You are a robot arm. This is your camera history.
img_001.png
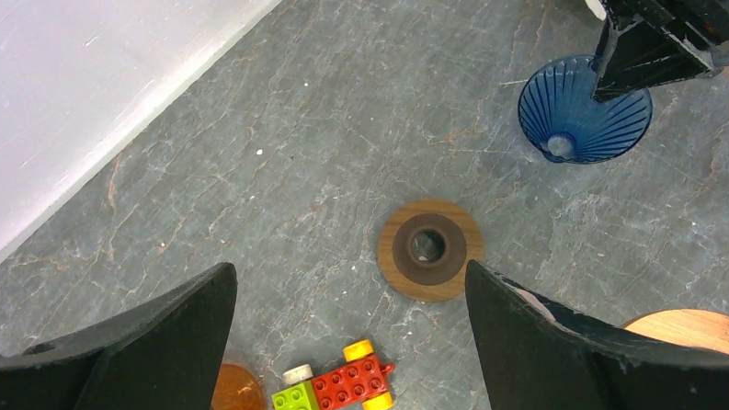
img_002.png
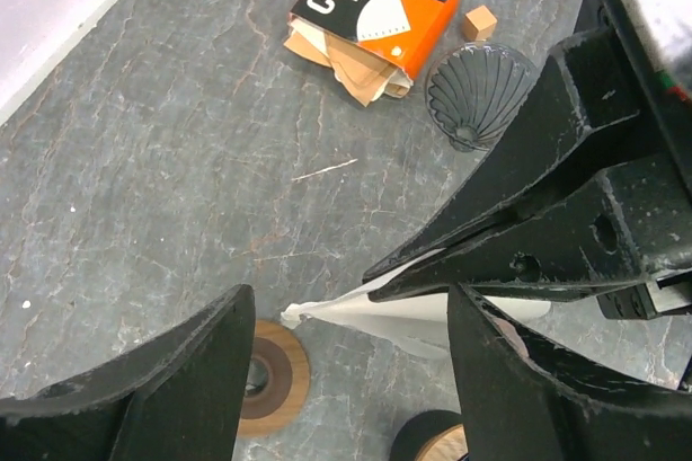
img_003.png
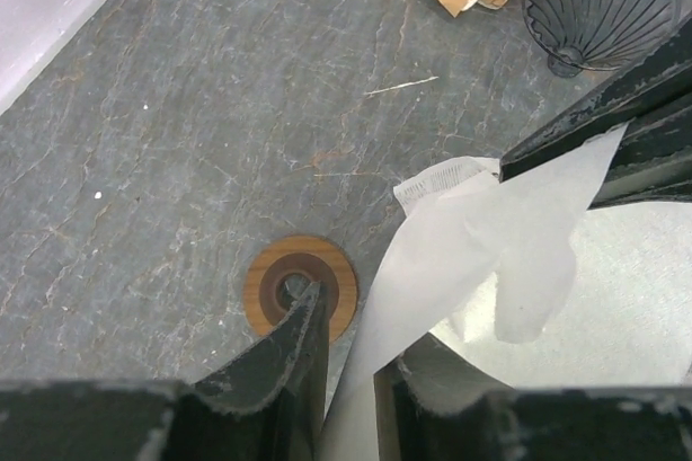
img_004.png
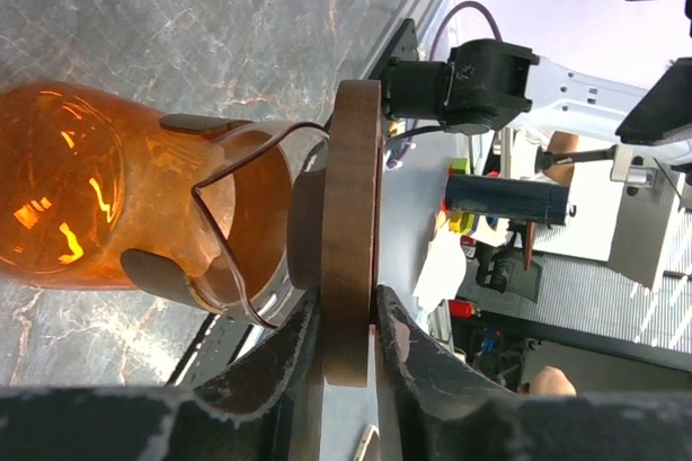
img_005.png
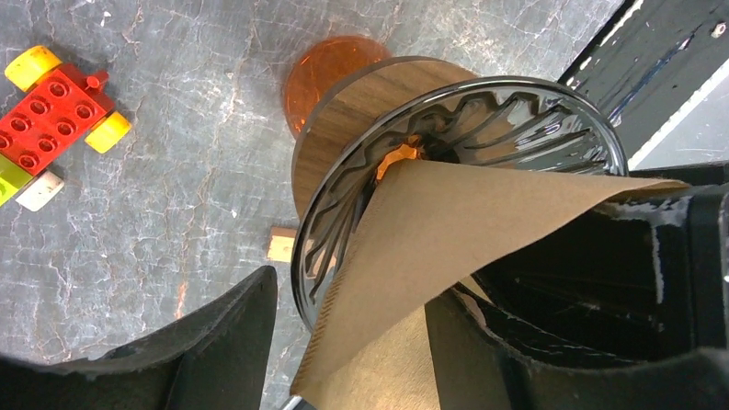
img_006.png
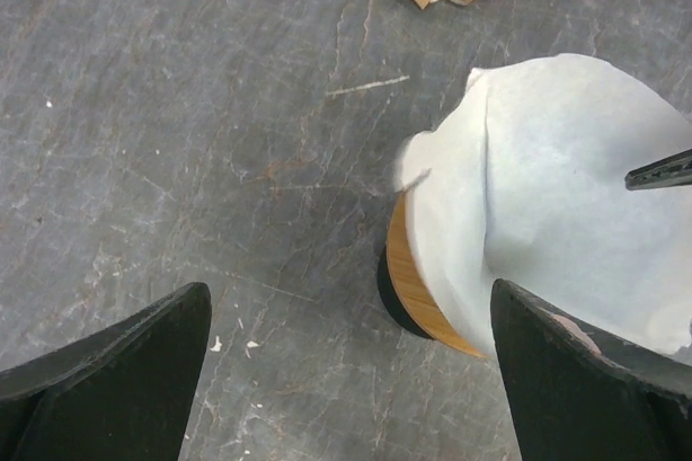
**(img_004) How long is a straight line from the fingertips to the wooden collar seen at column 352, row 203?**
4 centimeters

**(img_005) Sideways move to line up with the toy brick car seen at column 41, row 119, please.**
left 18 centimeters

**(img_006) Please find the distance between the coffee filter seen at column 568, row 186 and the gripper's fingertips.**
9 centimeters

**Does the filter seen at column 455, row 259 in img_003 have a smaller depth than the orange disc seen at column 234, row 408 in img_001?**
yep

